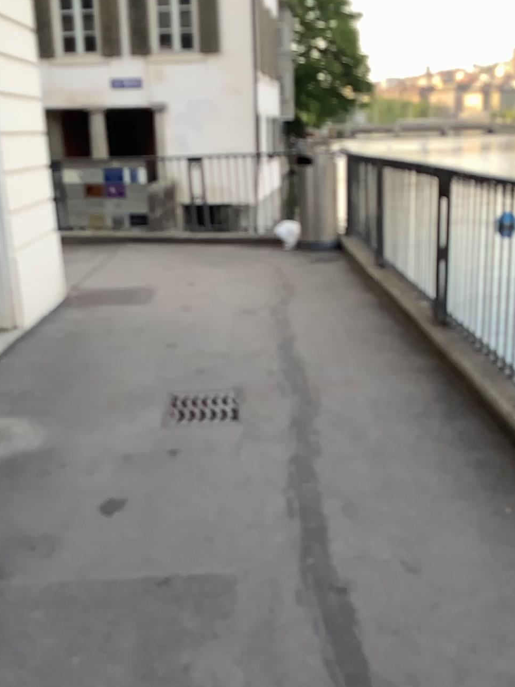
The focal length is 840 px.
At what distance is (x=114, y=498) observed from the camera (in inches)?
131

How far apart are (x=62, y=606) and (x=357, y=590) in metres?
0.90

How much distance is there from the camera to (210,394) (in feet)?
15.2

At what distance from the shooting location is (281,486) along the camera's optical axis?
3366 millimetres

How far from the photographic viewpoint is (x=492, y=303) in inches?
169

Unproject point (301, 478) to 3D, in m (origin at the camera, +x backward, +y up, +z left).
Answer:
(-3.43, -0.56, -0.18)

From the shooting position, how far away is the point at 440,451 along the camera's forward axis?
144 inches

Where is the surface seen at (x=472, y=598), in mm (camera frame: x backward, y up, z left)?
(-2495, -769, -649)

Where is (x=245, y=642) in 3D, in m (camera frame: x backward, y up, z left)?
(-2.35, -0.84, 0.03)

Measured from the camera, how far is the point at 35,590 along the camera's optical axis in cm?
267

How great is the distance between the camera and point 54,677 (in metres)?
2.23

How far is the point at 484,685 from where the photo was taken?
2.10 metres

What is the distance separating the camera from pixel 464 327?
4.85 meters

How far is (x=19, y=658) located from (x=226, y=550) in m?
0.80
